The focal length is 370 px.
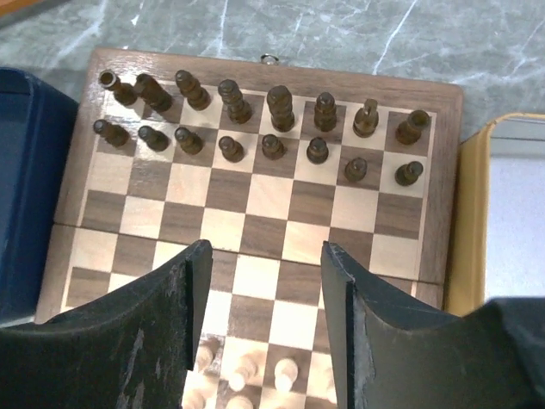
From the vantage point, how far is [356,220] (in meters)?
0.263

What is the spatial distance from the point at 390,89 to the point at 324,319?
172mm

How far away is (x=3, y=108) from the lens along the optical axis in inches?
12.88

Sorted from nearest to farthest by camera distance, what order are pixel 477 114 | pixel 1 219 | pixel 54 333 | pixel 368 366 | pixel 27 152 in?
pixel 54 333 → pixel 368 366 → pixel 27 152 → pixel 477 114 → pixel 1 219

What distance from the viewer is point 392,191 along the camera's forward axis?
263 mm

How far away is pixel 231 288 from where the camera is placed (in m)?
0.267

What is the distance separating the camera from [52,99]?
0.278 metres

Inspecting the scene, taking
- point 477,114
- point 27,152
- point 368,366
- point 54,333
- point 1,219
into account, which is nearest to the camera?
point 54,333

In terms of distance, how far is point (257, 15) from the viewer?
0.314 metres

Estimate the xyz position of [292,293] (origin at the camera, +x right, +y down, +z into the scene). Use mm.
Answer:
(14, 62, 262)

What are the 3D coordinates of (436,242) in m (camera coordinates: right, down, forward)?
(0.113, 0.026, 0.256)

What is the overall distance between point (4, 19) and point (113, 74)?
0.169 meters

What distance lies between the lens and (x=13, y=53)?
0.334 metres

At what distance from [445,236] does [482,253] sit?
3.4 cm

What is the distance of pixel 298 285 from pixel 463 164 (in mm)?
143

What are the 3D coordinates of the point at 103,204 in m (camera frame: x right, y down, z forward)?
(-0.127, 0.000, 0.283)

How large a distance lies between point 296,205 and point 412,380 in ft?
0.697

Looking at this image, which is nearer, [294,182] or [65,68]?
[294,182]

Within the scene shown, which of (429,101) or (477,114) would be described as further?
(477,114)

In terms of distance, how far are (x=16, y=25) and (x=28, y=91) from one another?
0.074 m

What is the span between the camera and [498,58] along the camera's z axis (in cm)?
29.0

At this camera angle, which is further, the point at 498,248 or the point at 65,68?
the point at 65,68

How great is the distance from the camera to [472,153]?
246 mm
